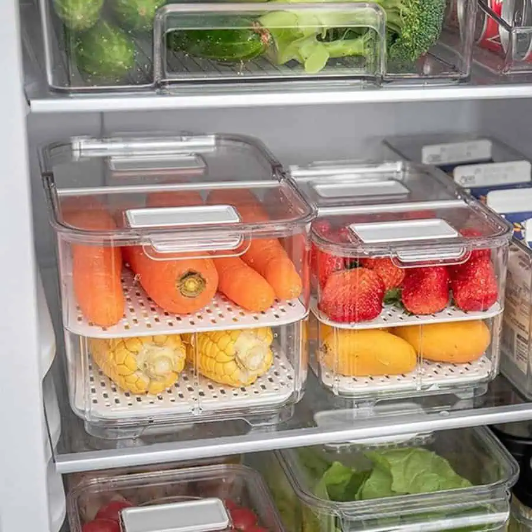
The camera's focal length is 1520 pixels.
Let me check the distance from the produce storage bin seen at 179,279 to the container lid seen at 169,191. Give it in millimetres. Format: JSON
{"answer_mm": 97}
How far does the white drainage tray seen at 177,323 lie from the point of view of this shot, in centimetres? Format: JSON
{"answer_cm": 114.3}
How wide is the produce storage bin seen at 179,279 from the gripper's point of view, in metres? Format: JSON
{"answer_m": 0.220}
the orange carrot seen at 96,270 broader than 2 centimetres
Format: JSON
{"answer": true}
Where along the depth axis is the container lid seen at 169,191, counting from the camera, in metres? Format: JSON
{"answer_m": 1.202}
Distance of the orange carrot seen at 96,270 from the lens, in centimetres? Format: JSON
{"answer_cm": 112.5}
